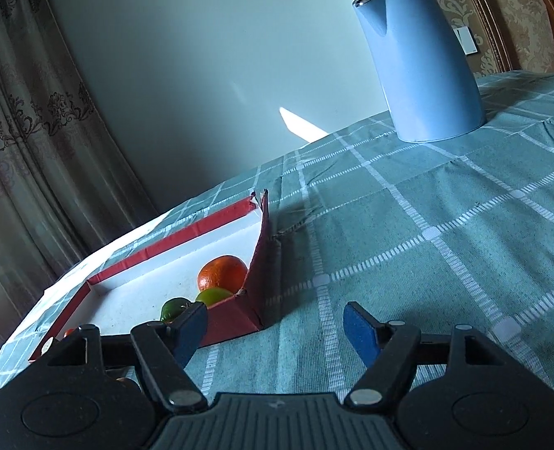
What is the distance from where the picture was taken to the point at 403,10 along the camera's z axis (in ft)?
0.95

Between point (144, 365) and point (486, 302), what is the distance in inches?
6.28

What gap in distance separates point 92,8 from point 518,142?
1617 millimetres

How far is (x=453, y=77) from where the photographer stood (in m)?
0.31

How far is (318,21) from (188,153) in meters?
0.73

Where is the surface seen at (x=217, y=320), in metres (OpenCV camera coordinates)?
(-0.041, 0.065, 0.201)

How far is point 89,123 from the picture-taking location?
120.0 cm

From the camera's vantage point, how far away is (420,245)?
0.20 meters

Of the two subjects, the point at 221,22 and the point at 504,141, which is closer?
the point at 504,141

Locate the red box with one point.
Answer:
(238, 318)

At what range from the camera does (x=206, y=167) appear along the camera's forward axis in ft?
4.09

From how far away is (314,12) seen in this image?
83.6 centimetres

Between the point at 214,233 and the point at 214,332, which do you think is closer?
the point at 214,332

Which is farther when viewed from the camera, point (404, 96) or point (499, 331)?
point (404, 96)

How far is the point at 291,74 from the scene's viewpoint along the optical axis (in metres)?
0.97

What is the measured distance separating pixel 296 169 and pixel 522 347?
43.4 cm

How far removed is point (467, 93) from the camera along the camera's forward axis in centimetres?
32.1

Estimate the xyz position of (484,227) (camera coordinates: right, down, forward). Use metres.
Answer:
(0.144, 0.001, 0.179)
